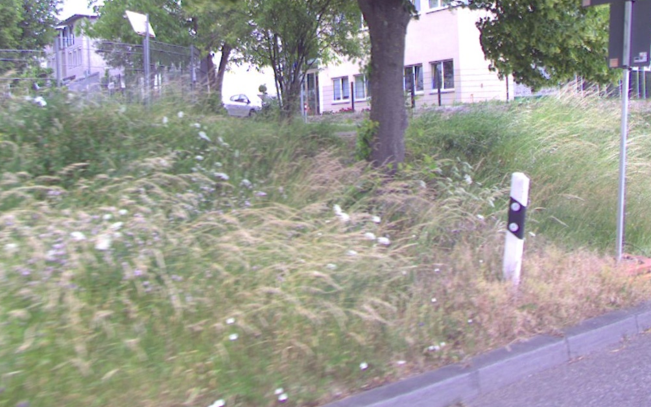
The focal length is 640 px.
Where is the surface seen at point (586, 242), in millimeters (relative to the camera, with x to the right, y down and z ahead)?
(2868, 395, 7372)

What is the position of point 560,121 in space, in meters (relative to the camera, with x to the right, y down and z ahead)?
(4.82, -1.64, 13.45)

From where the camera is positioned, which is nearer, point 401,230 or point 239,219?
point 239,219

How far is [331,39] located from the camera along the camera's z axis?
53.0 ft

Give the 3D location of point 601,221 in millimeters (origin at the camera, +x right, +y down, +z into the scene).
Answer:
(3409, 194, 8273)

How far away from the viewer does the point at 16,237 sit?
522cm

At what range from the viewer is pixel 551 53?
29.6 feet

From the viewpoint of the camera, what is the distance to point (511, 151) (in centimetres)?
1135

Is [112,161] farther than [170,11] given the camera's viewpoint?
No

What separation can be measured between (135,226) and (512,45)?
6.33 m

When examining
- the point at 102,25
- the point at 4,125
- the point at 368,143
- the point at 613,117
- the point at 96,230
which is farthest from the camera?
the point at 102,25

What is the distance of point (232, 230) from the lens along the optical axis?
255 inches

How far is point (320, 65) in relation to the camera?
793 inches

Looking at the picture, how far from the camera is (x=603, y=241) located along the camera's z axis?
8.03 metres

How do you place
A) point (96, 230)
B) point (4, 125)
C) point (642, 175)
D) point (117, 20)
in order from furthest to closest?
point (117, 20), point (642, 175), point (4, 125), point (96, 230)

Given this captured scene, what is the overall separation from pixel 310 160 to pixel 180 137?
71.2 inches

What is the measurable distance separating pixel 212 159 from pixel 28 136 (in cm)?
220

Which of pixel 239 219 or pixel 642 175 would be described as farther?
pixel 642 175

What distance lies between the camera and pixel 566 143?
1134 cm

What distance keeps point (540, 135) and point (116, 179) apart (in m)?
7.83

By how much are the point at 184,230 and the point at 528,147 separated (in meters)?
7.32

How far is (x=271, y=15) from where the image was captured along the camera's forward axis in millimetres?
15679

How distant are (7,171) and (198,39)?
54.2ft
